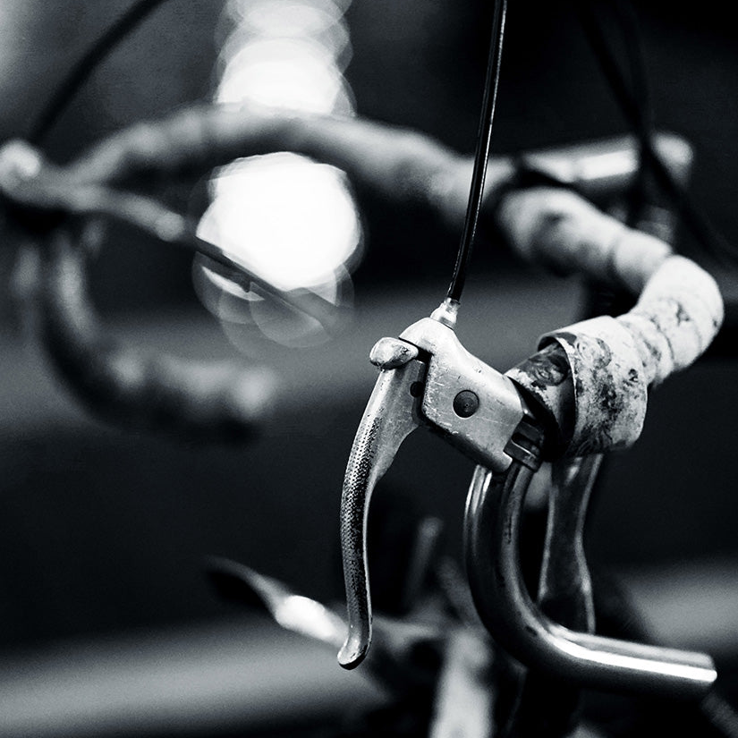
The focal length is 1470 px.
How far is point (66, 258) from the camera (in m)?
0.74
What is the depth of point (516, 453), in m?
0.47
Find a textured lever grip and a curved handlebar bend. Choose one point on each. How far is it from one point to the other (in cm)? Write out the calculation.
Textured lever grip: at (361, 486), depth ~ 45.8 cm
Curved handlebar bend: at (539, 629), depth ~ 49.3 cm
Gap in the image plane ~ 7.9 cm
Depth gap = 49.3 - 45.8 = 3.5 cm
Straight-line distance = sqrt(gap in the image plane**2 + depth gap**2) = sqrt(7.9**2 + 3.5**2) = 8.6 cm
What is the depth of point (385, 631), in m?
0.68
